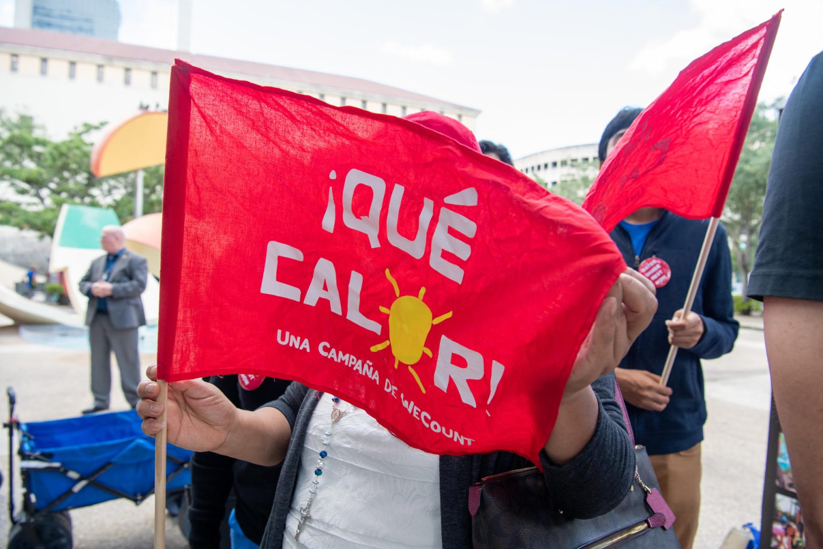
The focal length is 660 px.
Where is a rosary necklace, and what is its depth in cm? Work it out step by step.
Position in the image: (321, 462)
Endpoints: (296, 540), (339, 398)
Size in the image = √((339 - 296)² + (540 - 398)²) = 148 px
Physical size ≈ 22.0 cm
Depth = focal length · physical size / size in the image = 660 · 22.0 / 148 = 98.1 cm
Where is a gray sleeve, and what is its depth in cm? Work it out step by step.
Position in the image: (596, 464)
Endpoints: (574, 516), (614, 376)
Size in the image = √((614 - 574)² + (516 - 376)²) = 146 px
Physical size ≈ 17.7 cm
Depth = focal length · physical size / size in the image = 660 · 17.7 / 146 = 80.0 cm
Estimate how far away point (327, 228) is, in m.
0.92
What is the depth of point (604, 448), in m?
0.80
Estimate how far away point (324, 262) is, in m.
0.92
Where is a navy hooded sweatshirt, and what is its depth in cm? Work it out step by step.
Position in the image: (655, 336)
Endpoints: (672, 452), (688, 220)
Size in the image = √((688 - 672)² + (452 - 220)²) = 233 px
Physical size ≈ 48.4 cm
Depth = focal length · physical size / size in the image = 660 · 48.4 / 233 = 137.1 cm
